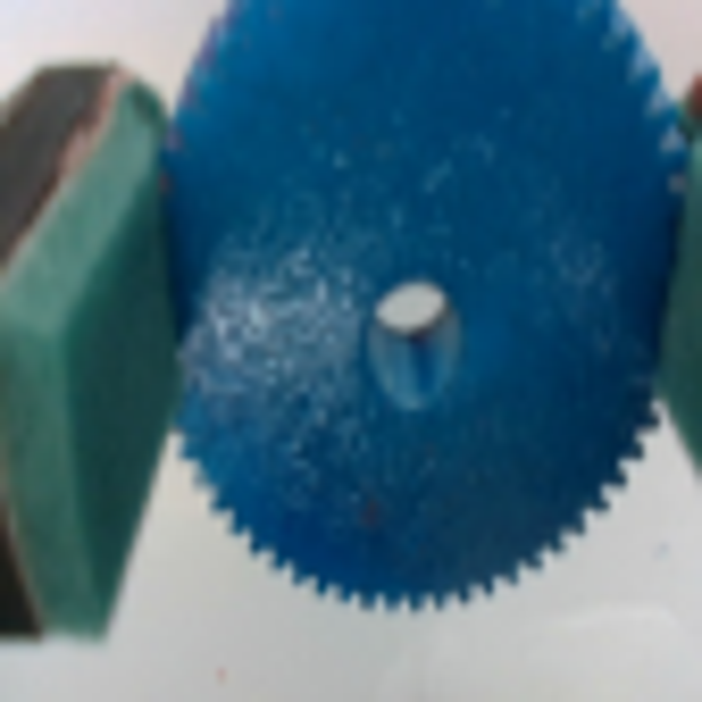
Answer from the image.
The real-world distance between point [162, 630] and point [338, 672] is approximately 4 in.
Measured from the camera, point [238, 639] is 12 in away.
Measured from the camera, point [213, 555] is 11 in away.
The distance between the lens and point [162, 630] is 12 in.
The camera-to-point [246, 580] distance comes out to 12 in.
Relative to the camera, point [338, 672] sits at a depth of 12 in.
